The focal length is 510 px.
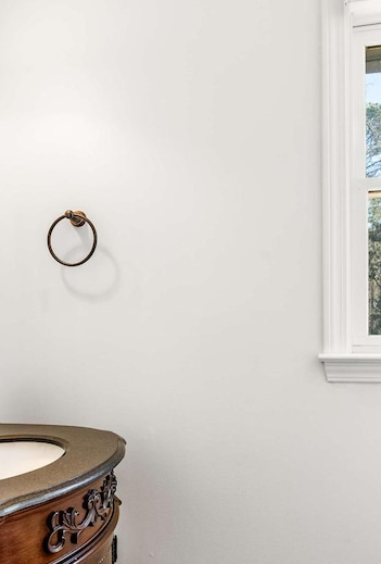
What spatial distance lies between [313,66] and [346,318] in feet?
2.38

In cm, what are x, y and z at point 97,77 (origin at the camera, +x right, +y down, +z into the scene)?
(-29, -64, 168)

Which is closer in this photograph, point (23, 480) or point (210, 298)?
point (23, 480)

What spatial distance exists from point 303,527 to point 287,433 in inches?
10.9

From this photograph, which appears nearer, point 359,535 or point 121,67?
point 359,535

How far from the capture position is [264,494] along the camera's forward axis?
1453 mm

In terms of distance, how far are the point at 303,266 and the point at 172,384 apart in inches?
20.8

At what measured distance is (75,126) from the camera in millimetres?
1691

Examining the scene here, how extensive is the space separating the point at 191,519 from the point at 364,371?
27.0 inches

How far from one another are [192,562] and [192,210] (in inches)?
42.1

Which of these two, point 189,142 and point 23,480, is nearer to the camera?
point 23,480

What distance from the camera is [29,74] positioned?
5.74 ft

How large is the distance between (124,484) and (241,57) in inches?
52.9

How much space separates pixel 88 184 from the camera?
1.67m

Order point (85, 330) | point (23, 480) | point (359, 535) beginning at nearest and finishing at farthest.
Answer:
point (23, 480) < point (359, 535) < point (85, 330)

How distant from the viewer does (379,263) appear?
152 centimetres

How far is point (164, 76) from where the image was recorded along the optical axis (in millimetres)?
1618

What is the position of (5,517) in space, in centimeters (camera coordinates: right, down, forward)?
(-30, 39, 81)

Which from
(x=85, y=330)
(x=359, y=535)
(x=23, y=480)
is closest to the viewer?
(x=23, y=480)

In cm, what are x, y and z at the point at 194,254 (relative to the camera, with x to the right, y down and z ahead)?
(1, -8, 156)

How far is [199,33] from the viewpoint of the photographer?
1.60 meters

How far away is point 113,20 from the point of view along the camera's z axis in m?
1.68

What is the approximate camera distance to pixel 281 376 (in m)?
1.47
